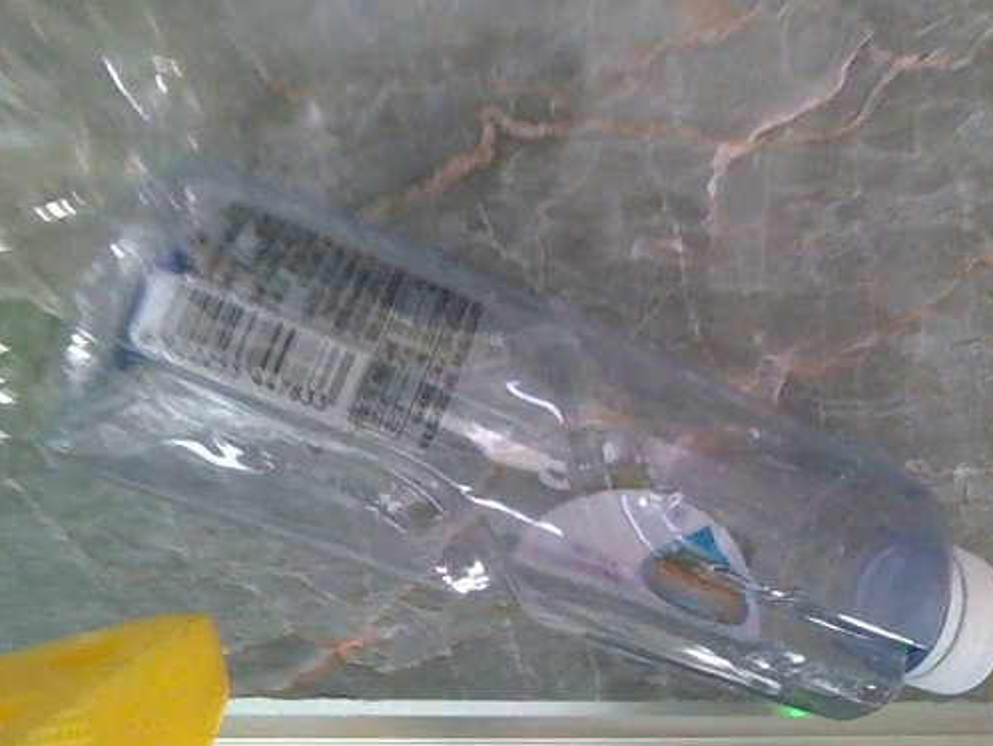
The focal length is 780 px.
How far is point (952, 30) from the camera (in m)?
0.160
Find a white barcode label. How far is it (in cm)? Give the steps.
Pixel: (264, 356)
Opposite edges: (140, 305), (355, 391)
Size in the image = √((355 − 140)² + (391 − 305)²) = 232 px
Actual size ≈ 3.1 cm
Depth = focal length × actual size ÷ size in the image = 780 × 3.1 ÷ 232 = 10.4 cm
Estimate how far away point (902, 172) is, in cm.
16.8
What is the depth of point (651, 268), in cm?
16.8
